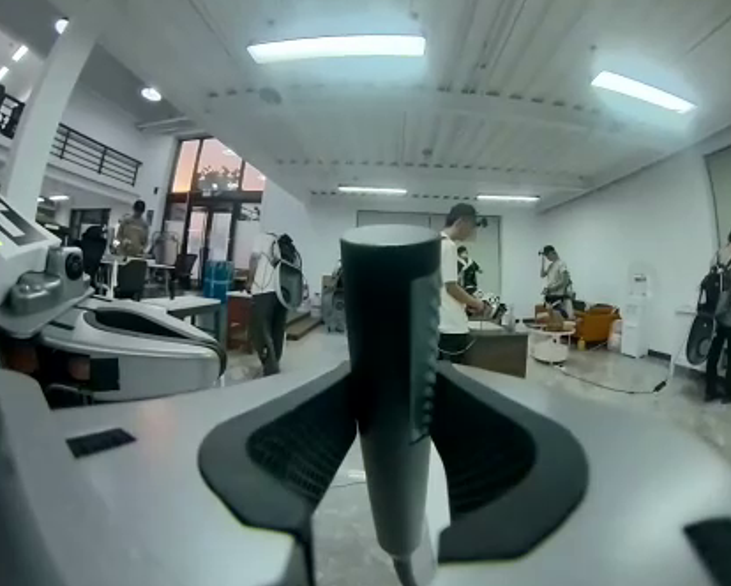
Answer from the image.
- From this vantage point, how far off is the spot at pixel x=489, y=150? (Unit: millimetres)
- 3111 millimetres
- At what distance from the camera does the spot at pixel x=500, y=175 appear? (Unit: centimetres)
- 382.9 centimetres
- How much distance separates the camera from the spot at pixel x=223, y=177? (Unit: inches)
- 259.3 inches
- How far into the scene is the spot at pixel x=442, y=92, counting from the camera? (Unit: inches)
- 77.0 inches
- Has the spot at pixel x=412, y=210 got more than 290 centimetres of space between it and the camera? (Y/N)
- Y
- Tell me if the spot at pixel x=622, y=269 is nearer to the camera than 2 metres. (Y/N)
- N
